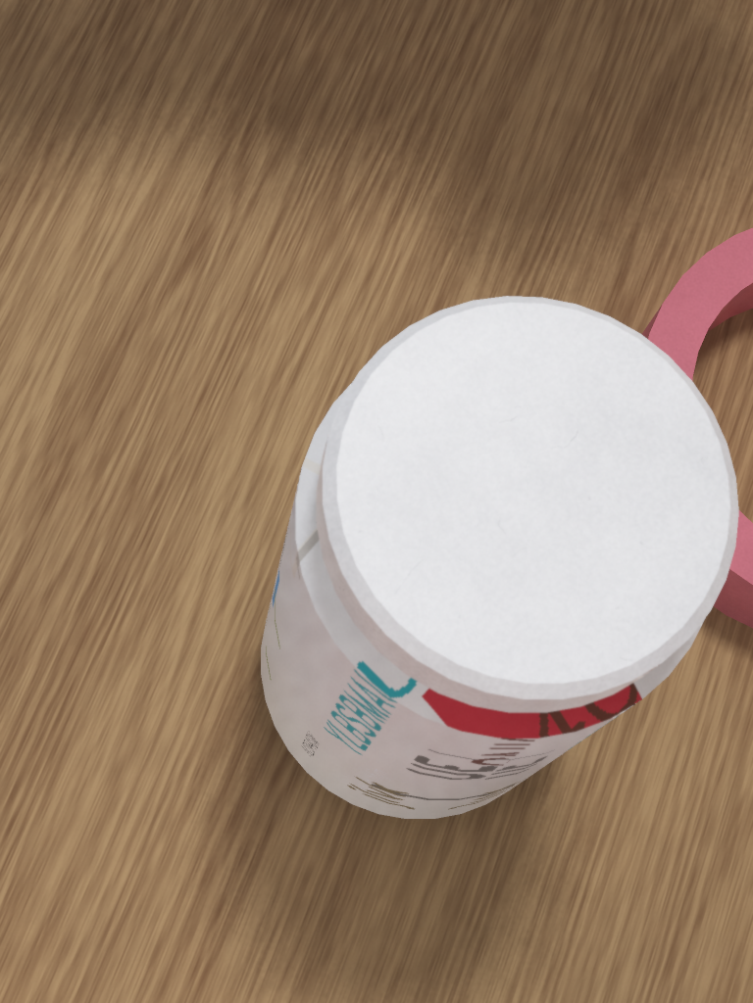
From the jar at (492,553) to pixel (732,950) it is 6 in.
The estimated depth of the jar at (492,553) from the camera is 10 in.
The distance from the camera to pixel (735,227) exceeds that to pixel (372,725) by 6 in.
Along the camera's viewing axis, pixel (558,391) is 10 in out.
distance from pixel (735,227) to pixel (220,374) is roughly 5 in
